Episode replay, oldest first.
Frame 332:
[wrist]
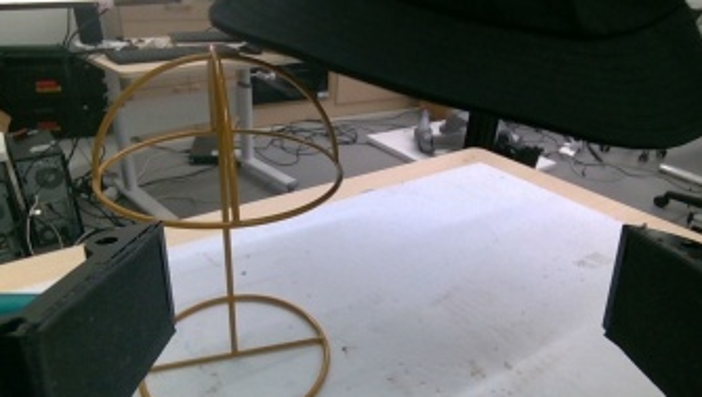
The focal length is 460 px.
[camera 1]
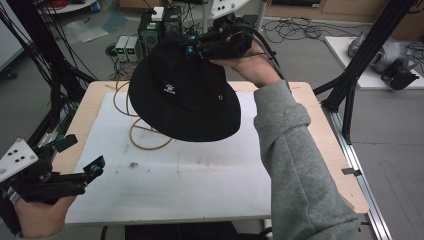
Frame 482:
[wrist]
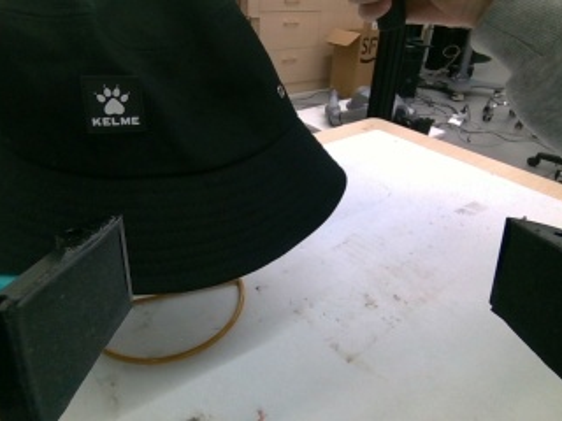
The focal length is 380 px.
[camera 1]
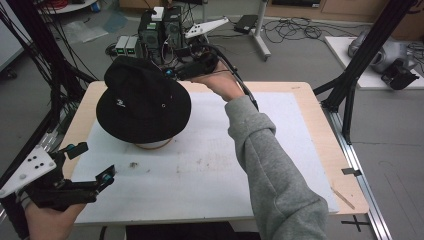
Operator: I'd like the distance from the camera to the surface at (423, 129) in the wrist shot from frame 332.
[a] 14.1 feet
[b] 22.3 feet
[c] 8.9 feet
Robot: c
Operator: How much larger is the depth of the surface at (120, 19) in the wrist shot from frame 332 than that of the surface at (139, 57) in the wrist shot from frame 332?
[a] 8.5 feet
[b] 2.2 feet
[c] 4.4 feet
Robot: b
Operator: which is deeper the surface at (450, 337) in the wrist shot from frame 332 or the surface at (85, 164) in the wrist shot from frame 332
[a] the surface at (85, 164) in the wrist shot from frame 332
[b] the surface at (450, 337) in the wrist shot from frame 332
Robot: a
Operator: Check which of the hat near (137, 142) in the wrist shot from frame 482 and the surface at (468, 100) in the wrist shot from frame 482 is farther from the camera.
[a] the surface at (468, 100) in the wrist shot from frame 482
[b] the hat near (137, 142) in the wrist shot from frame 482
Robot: a
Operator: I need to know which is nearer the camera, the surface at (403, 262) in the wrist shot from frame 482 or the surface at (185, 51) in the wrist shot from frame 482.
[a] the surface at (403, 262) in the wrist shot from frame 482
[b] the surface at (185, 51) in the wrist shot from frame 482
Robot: b
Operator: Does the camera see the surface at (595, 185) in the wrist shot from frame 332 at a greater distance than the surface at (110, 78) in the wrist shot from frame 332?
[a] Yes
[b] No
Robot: a
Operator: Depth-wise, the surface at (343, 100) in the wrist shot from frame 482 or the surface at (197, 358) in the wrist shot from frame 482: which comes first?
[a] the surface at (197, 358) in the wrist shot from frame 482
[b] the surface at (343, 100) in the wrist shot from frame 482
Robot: a
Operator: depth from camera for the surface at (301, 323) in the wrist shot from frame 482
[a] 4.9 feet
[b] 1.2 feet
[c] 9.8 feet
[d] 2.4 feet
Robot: b
